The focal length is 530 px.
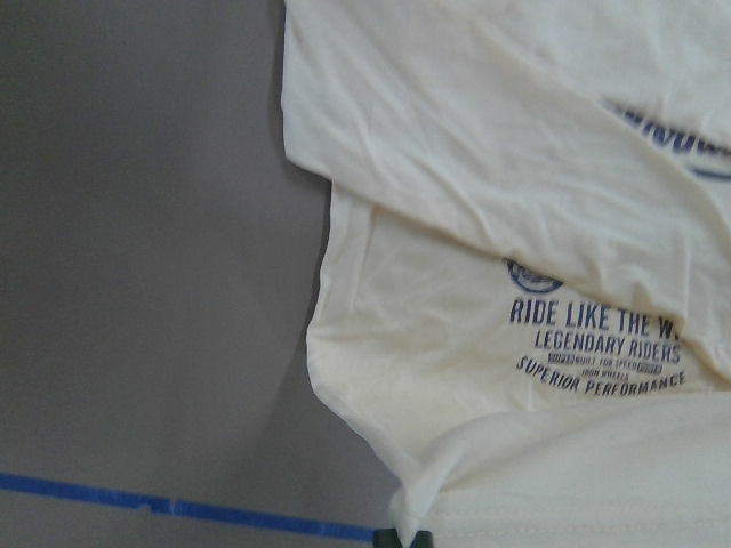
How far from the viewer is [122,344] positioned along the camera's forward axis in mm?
322

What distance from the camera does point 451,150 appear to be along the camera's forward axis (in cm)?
34.1

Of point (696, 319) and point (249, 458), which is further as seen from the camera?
point (696, 319)

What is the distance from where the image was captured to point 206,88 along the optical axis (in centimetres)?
31.4

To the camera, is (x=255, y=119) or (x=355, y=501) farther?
(x=355, y=501)

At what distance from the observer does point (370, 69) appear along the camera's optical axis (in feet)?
1.073

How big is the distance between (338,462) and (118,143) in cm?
24.1

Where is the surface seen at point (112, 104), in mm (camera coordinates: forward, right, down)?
(307, -146, -100)

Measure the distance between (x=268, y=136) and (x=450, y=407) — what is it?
8.28 inches

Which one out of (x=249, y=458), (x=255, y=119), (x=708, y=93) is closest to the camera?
(x=255, y=119)

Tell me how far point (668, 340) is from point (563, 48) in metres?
0.219

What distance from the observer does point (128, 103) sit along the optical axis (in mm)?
308

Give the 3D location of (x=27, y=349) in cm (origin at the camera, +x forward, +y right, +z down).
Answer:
(31.3, -20.0, 4.3)

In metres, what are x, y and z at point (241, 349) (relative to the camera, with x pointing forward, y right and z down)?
(0.334, -0.078, 0.046)

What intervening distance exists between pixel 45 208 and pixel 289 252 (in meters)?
0.142

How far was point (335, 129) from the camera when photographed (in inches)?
12.89

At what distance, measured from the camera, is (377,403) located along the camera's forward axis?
1.132 ft

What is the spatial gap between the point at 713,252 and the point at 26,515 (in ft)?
1.603

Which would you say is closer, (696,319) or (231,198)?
(231,198)

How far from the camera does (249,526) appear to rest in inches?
13.61

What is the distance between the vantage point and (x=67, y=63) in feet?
0.987

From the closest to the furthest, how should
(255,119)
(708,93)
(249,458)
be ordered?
(255,119) → (249,458) → (708,93)

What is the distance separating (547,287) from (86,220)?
0.295 metres
